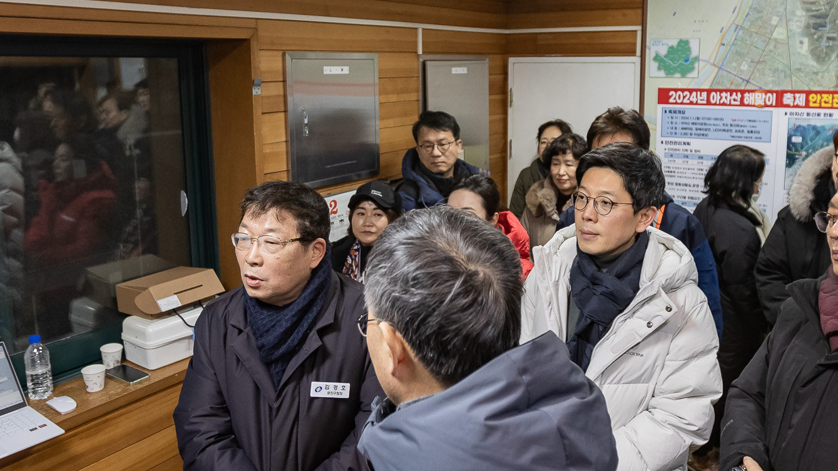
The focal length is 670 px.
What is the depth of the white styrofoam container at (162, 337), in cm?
249.4
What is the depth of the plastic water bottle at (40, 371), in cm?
227.0
